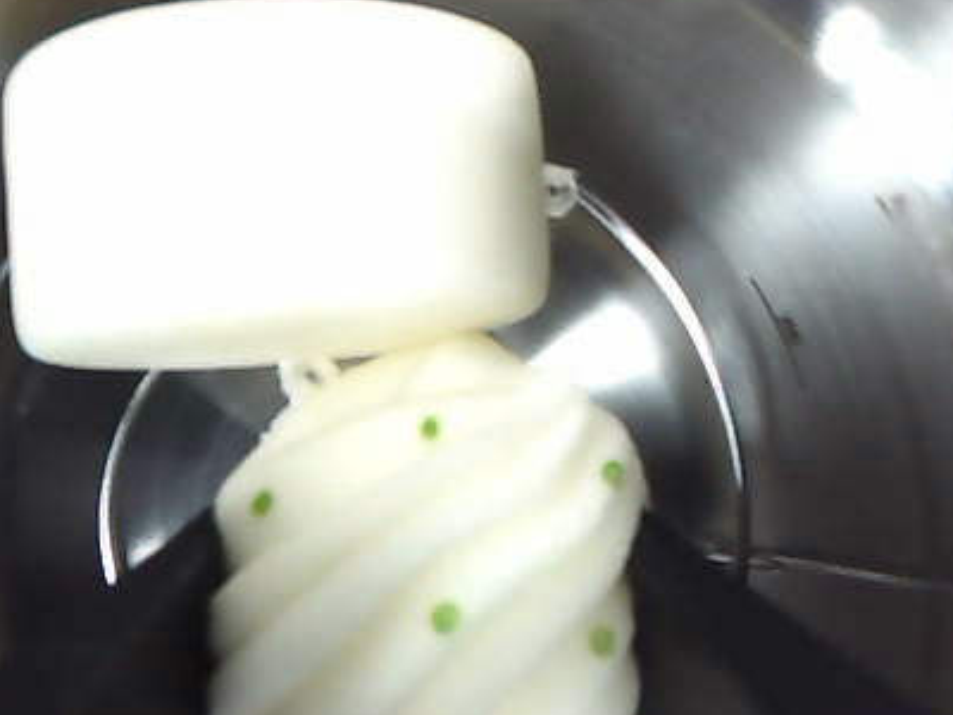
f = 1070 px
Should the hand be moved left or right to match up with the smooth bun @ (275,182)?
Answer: left
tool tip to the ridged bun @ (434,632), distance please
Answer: 27 mm
